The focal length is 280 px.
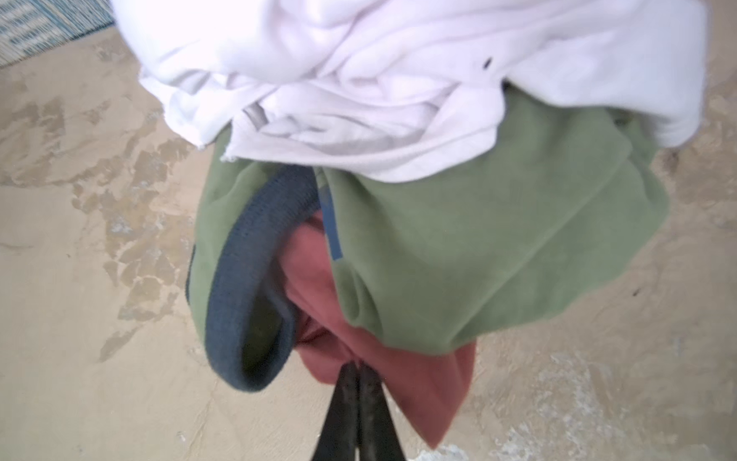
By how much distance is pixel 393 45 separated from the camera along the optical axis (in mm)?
82

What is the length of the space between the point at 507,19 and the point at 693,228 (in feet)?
0.57

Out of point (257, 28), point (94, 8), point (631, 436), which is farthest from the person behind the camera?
point (94, 8)

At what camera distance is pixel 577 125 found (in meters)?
0.10

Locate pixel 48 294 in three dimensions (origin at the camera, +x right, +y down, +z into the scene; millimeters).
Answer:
(-267, 50, 227)

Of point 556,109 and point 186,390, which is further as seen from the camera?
point 186,390

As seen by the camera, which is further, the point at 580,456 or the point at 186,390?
the point at 186,390

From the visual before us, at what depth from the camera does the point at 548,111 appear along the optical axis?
97mm

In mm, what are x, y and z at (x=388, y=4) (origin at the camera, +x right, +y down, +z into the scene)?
(5, -59, 77)

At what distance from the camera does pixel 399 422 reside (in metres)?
0.16

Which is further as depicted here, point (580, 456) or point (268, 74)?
point (580, 456)

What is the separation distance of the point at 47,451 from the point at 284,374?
18.1cm

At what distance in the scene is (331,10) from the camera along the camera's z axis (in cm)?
7.5

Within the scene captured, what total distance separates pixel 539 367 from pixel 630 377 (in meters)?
0.04

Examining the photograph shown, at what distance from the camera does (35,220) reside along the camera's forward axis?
0.25 m

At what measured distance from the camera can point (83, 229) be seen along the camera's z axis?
239 millimetres

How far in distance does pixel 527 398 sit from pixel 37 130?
492mm

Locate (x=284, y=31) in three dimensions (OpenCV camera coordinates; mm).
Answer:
(-23, -52, 77)

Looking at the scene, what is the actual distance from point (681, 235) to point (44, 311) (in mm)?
448

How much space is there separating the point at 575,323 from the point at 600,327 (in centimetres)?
1.2

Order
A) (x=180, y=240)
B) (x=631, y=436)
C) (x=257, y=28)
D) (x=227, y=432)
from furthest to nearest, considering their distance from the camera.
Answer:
(x=180, y=240), (x=227, y=432), (x=631, y=436), (x=257, y=28)

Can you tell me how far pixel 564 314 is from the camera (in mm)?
164

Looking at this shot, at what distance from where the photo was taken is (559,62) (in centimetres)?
8.7
